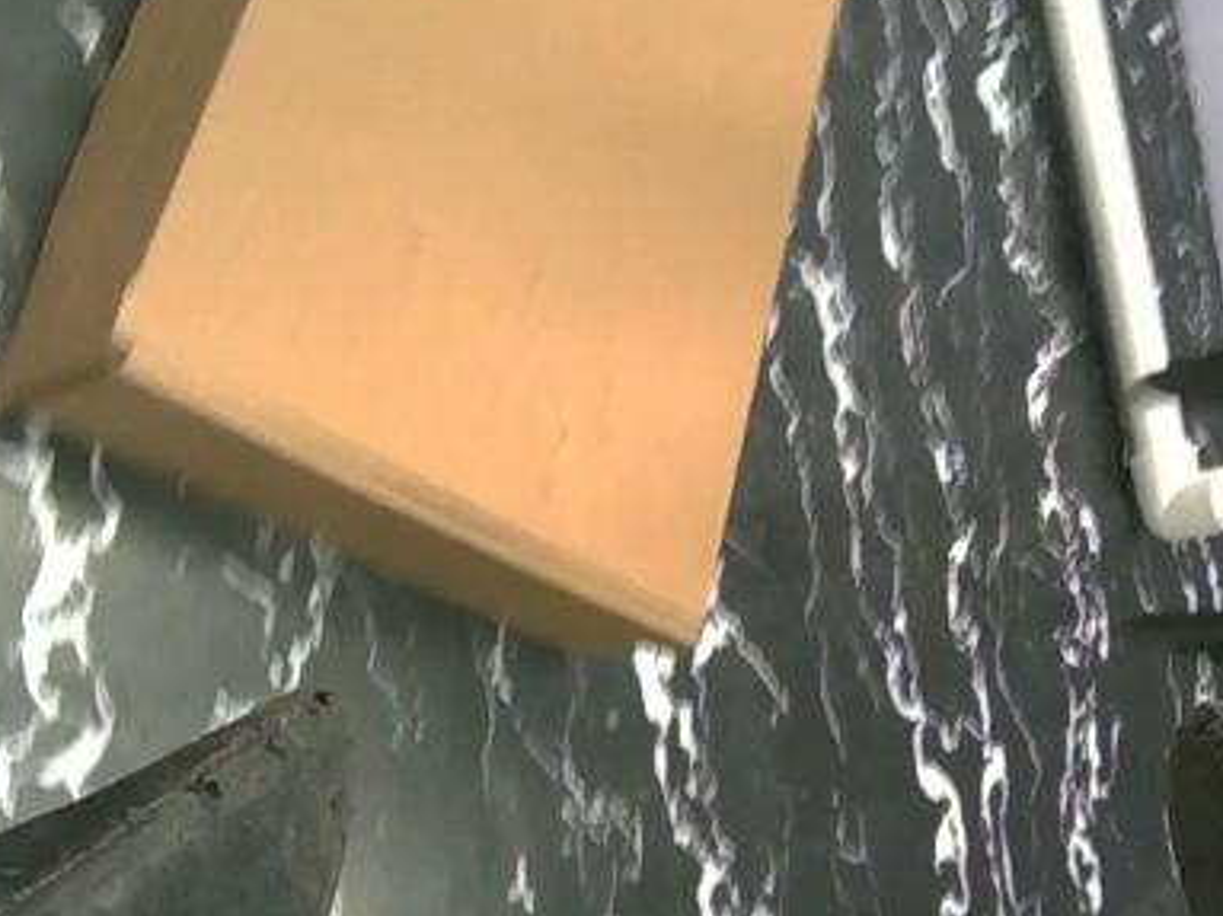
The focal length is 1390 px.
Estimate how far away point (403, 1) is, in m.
0.353
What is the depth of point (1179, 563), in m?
0.776
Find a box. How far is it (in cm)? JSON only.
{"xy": [400, 301], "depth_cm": 34.5}
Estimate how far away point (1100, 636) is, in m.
0.704
